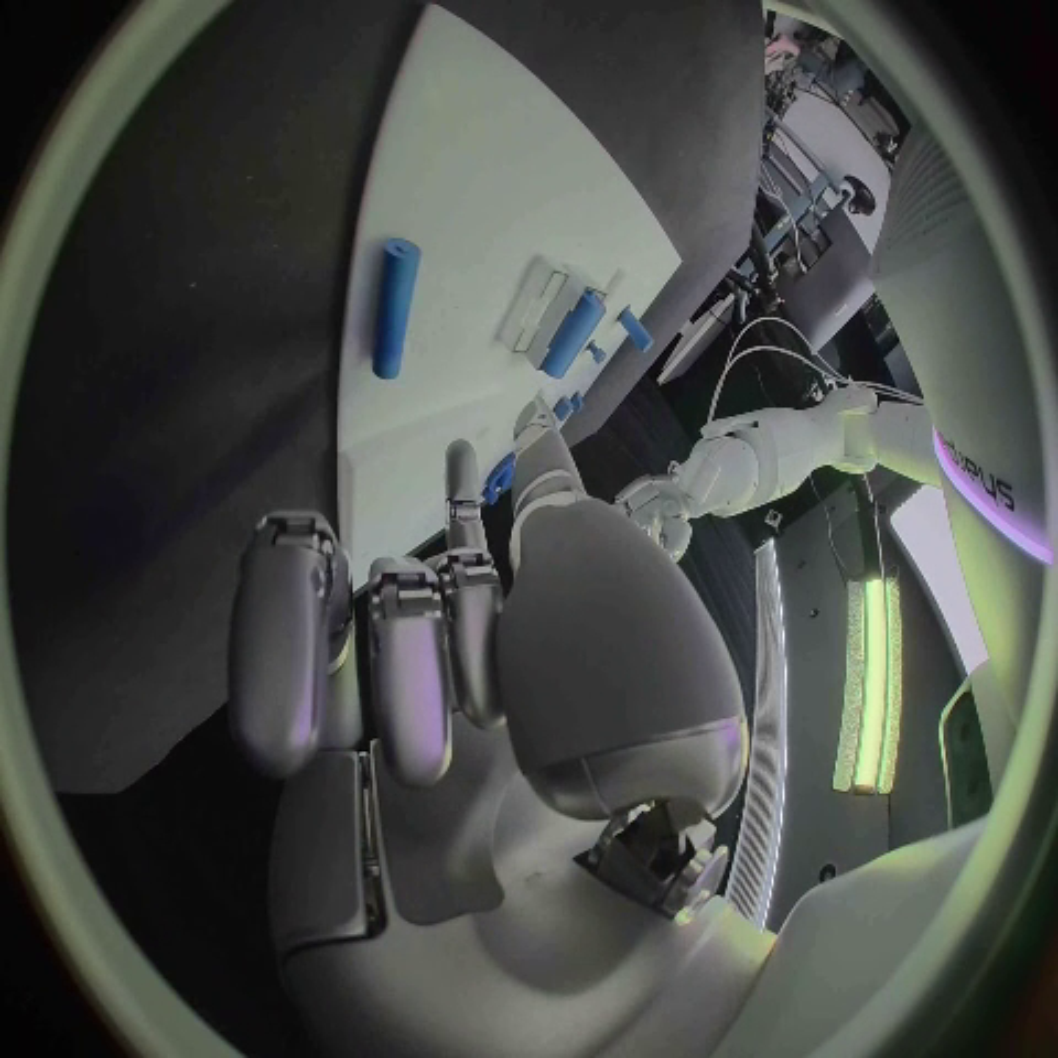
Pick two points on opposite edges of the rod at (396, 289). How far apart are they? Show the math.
Actual size ~ 4.9 cm
Edge pixels: (388, 378), (402, 238)
Size in pixels = sqrt((402 - 388)**2 + (378 - 238)**2) = 141 px
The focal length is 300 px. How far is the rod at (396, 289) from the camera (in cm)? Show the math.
Distance from the camera = focal length * actual size / size in pixels = 300 * 4.9 / 141 = 10.4 cm
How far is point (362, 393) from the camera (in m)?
0.138
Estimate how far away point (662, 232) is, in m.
0.210
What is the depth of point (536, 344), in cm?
20.1
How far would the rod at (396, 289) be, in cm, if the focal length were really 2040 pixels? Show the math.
Distance from the camera = focal length * actual size / size in pixels = 2040 * 4.9 / 141 = 70.9 cm
